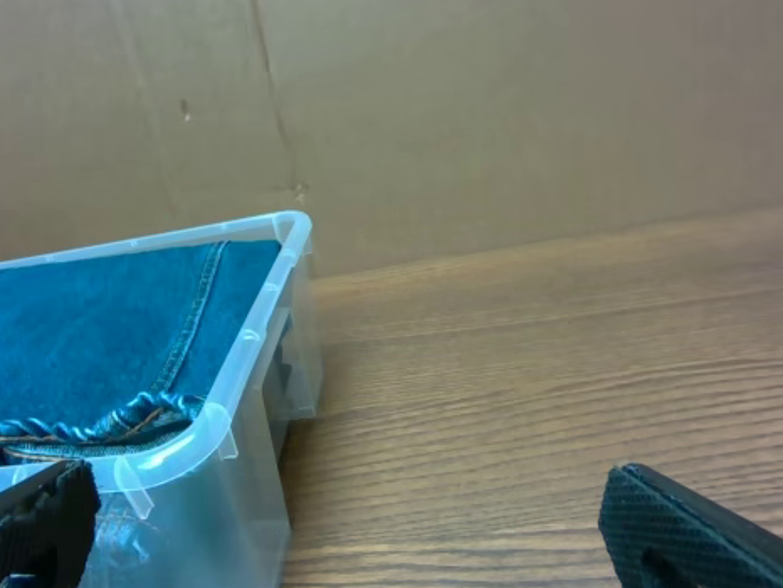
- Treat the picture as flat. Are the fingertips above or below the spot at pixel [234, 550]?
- Above
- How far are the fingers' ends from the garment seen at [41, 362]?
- Roughly 27.5 centimetres
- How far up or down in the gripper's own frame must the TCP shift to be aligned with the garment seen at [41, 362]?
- Down 9.3 centimetres
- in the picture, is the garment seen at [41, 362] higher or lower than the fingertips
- Higher
